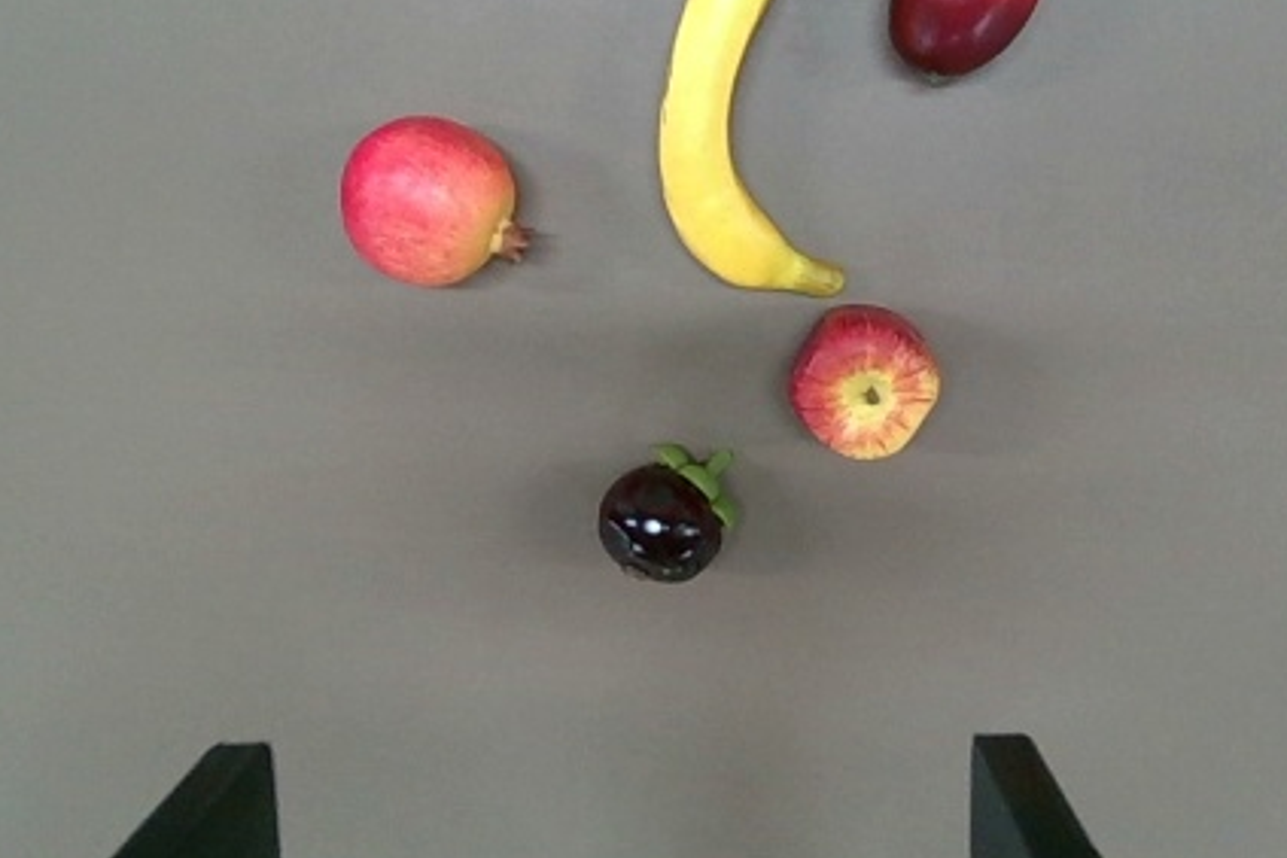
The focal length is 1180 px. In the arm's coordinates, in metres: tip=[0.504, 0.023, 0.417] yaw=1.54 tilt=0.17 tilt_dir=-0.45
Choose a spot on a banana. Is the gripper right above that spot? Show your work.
Banana: at (719, 217)
Going straight down, the gripper lands at: (742, 250)
Error right in the image ≈ -0.009 m
Error up in the image ≈ 0.016 m
Image right, in the arm's axes = (cos(yaw), sin(yaw)) = (cos(1.54), sin(1.54)) = (0.031, 1.000)
Image up, in the arm's axes = (-sin(yaw), cos(yaw)) = (-1.000, 0.031)
Move = error right × image right + error up × image up = -0.009 × (0.031, 1.000) + 0.016 × (-1.000, 0.031) = (-0.016, -0.009) m
Target = tip + move = (0.504, 0.023) + (-0.016, -0.009) = (0.488, 0.014) m
Length of the move = √((-0.016)² + (-0.009)²) = 0.018 m
Lined up (within 0.02 m)? 0.018 < 0.02, so yes
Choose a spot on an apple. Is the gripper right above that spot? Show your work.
Apple: at (862, 369)
Going straight down, the gripper lands at: (742, 250)
Error right in the image ≈ 0.055 m
Error up in the image ≈ -0.048 m
Image right, in the arm's axes = (cos(yaw), sin(yaw)) = (cos(1.54), sin(1.54)) = (0.031, 1.000)
Image up, in the arm's axes = (-sin(yaw), cos(yaw)) = (-1.000, 0.031)
Move = error right × image right + error up × image up = 0.055 × (0.031, 1.000) + (-0.048) × (-1.000, 0.031) = (0.050, 0.054) m
Target = tip + move = (0.504, 0.023) + (0.050, 0.054) = (0.554, 0.077) m
Length of the move = √(0.050² + 0.054²) = 0.074 m
Lined up (within 0.02 m)? 0.074 ≥ 0.02, so no
